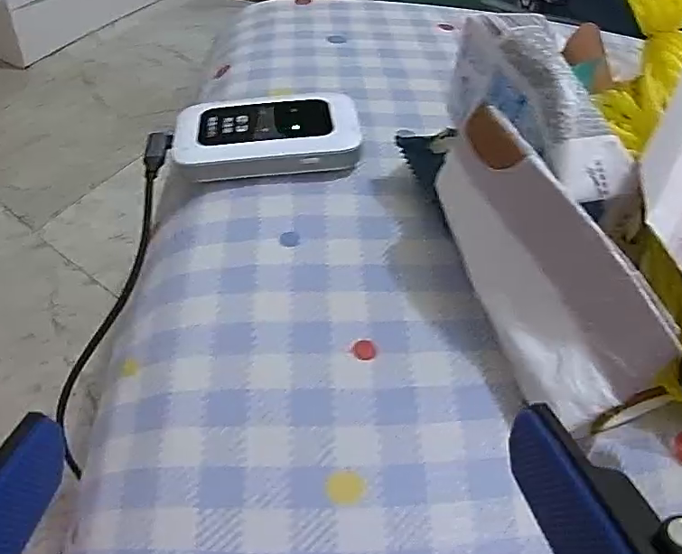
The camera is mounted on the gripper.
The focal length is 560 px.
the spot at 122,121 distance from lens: 105.7 centimetres.
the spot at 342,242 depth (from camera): 25.0 centimetres.
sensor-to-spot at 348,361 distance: 21.0 centimetres.
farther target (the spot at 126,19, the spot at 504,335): The spot at 126,19.
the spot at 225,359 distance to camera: 20.7 centimetres.
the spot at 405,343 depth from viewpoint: 21.6 centimetres.
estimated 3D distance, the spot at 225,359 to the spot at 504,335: 10.6 centimetres.
